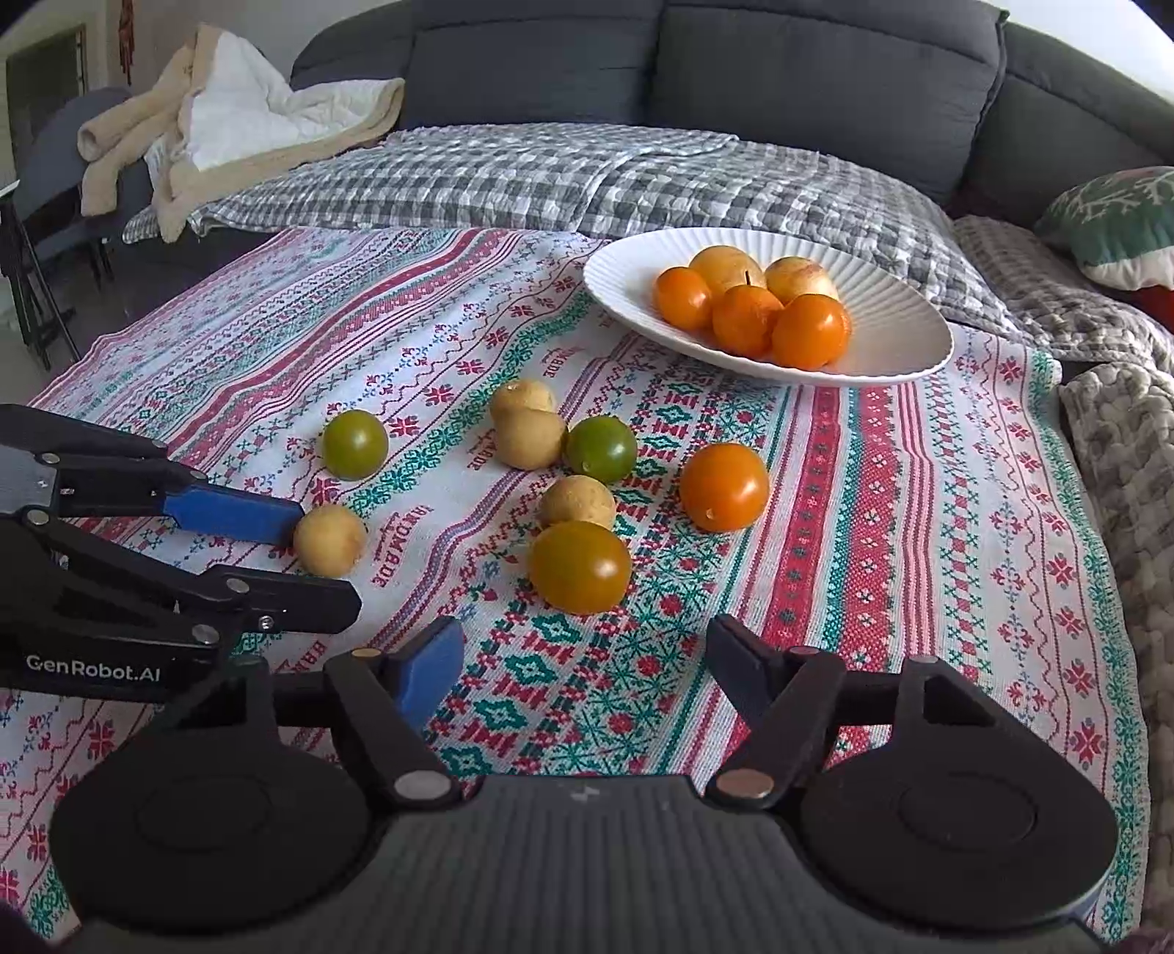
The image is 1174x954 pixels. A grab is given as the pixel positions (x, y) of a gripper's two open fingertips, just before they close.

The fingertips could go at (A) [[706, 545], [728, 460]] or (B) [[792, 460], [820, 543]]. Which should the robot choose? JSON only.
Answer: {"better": "A", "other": "misses"}

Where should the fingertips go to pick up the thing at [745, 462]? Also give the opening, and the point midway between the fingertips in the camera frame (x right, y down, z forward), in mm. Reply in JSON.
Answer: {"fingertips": [[649, 484], [791, 517]], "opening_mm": 54, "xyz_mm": [50, 0, 194]}

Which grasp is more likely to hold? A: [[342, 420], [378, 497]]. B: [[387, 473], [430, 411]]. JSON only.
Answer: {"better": "A", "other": "slips"}

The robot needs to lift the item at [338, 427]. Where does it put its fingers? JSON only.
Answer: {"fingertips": [[329, 507], [390, 414]]}

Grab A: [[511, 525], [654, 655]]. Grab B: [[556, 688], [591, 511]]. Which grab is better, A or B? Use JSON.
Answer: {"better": "A", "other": "blocked"}

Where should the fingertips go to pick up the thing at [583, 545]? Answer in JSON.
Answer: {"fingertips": [[519, 536], [650, 635]]}

